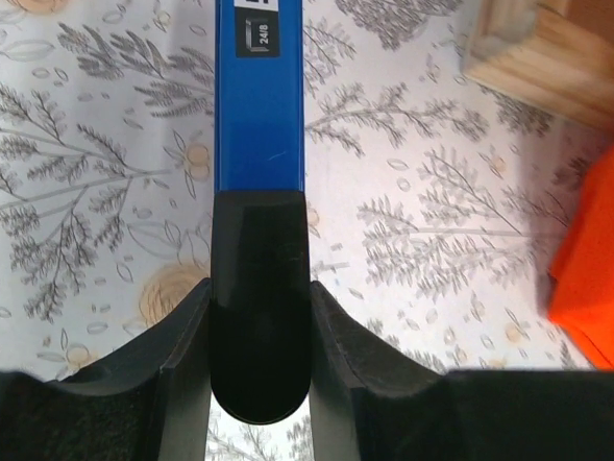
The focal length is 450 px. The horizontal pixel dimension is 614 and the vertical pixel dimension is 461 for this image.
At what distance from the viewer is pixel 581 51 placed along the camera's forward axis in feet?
0.724

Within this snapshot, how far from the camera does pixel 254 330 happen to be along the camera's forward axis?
0.389ft

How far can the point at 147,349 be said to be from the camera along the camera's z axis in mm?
85

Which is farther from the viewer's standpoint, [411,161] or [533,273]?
[533,273]

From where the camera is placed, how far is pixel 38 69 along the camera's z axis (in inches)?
7.51

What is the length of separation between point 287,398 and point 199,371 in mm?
27

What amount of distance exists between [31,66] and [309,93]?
0.130 m

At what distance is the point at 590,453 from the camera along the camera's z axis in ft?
0.105

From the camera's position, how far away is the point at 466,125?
25.9cm

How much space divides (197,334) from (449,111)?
0.208 m

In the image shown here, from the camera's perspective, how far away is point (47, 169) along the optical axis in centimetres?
19.1

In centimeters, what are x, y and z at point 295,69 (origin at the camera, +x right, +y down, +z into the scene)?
(-0.4, -4.7, 13.2)

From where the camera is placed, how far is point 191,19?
0.699 feet

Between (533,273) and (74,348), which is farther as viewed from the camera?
(533,273)

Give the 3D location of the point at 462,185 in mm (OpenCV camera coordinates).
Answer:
(86, -25, 257)

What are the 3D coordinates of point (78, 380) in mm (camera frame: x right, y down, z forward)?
(-37, 24, 69)

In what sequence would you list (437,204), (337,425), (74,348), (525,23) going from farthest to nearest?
(437,204) → (525,23) → (74,348) → (337,425)

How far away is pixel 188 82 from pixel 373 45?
0.102 meters

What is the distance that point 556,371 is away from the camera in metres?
0.036

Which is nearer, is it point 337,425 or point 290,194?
point 337,425

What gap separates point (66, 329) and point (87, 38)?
133 millimetres

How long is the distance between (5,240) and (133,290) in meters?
0.059

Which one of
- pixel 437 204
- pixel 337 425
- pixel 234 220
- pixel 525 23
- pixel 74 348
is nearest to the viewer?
pixel 337 425
